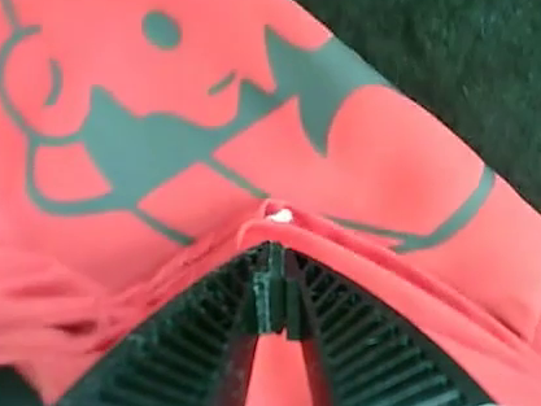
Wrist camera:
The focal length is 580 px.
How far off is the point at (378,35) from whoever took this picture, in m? About 0.155 m
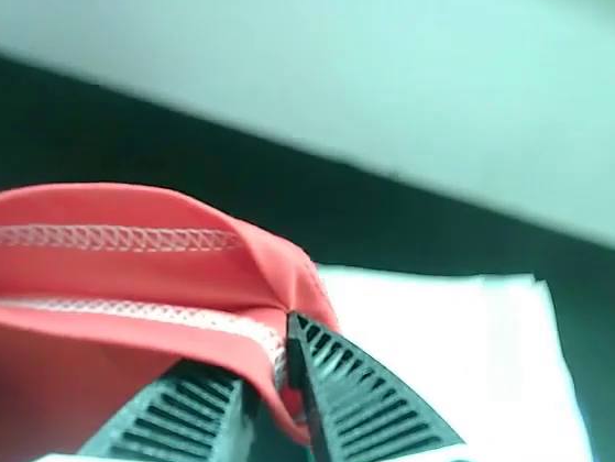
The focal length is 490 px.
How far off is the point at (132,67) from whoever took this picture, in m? About 0.461 m
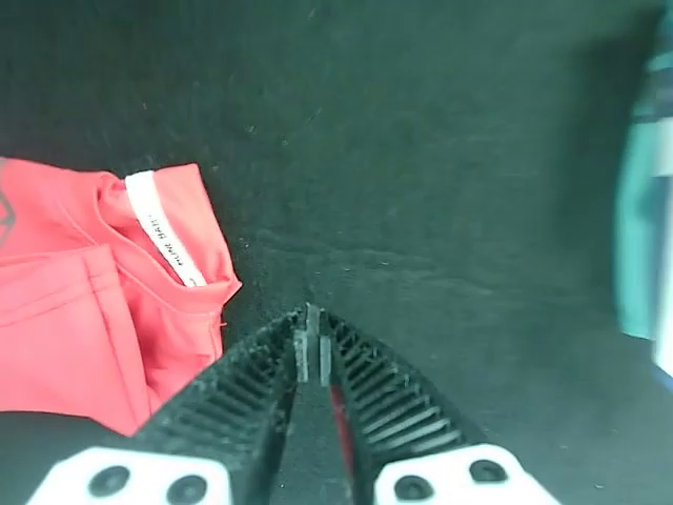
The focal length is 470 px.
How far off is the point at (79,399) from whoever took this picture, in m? About 0.213 m
